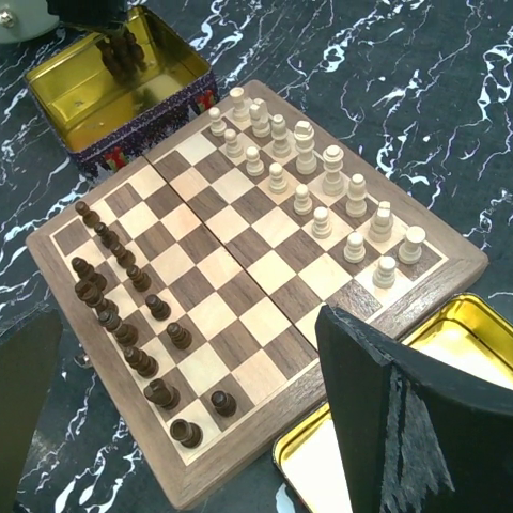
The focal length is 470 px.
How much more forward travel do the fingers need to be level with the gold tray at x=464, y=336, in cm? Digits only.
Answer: 8.6
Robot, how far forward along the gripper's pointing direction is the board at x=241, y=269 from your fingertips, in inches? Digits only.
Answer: 6.1
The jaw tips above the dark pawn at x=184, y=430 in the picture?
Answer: yes
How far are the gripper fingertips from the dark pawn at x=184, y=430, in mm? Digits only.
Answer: 177
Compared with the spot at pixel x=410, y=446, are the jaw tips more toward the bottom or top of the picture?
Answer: top
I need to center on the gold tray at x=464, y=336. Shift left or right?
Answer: right
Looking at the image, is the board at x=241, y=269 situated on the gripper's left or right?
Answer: right
